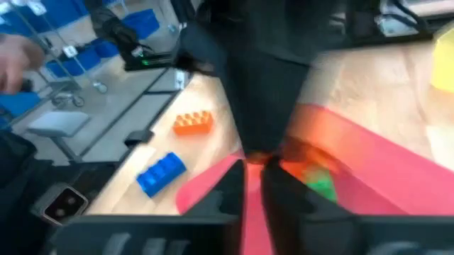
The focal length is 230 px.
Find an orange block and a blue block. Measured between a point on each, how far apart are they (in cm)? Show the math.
Orange block: at (193, 123), depth ~ 38.7 cm
Blue block: at (164, 171), depth ~ 31.7 cm
Difference across the image ~ 7.3 cm
Depth difference = 38.7 - 31.7 = 7.0 cm
Total distance = sqrt(difference across the image**2 + depth difference**2) = sqrt(7.3**2 + 7.0**2) = 10.1 cm
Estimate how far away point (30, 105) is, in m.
2.61
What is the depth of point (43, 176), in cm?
71.3
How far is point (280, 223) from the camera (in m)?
0.07
